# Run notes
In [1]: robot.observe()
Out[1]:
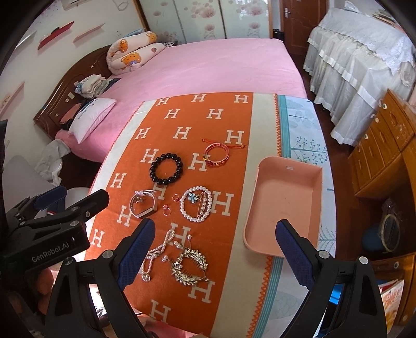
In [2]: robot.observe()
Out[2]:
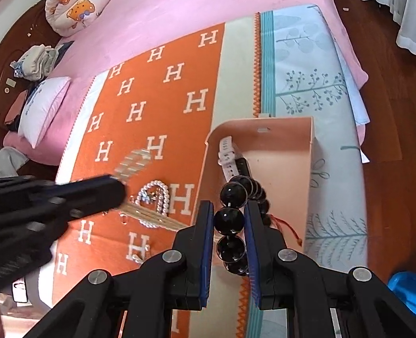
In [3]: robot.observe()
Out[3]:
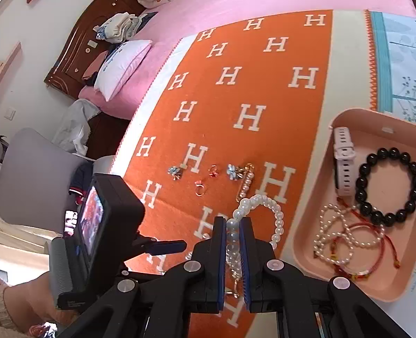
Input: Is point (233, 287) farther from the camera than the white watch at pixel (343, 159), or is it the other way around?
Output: point (233, 287)
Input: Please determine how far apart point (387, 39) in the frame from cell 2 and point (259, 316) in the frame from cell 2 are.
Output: 165.3 cm
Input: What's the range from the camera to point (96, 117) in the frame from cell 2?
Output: 67.2 cm
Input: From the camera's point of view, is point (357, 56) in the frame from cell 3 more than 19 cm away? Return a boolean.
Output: true
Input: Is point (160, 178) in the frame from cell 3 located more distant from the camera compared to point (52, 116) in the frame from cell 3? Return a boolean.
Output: false
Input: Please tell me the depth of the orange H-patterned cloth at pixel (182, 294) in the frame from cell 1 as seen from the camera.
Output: 27.8 cm
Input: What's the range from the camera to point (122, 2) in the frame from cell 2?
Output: 159.6 cm
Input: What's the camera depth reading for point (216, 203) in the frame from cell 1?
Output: 37.1 cm
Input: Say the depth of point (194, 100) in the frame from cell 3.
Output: 48.7 cm
